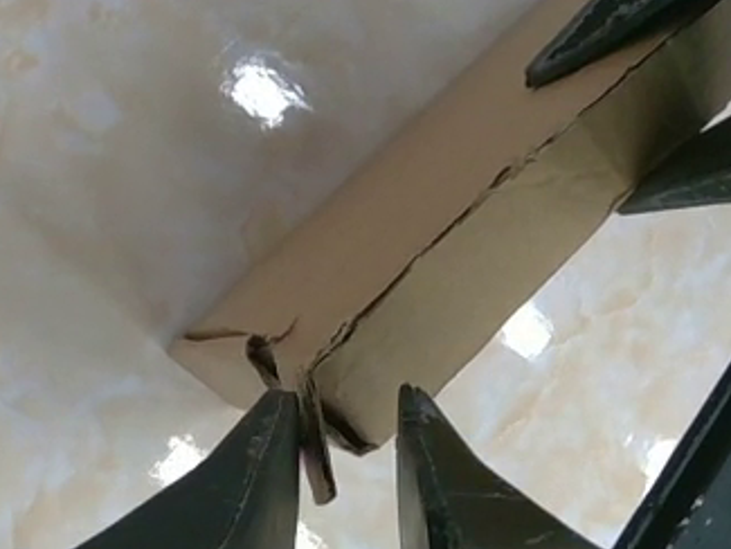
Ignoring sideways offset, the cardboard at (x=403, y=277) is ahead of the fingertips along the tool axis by 0.7 inches.
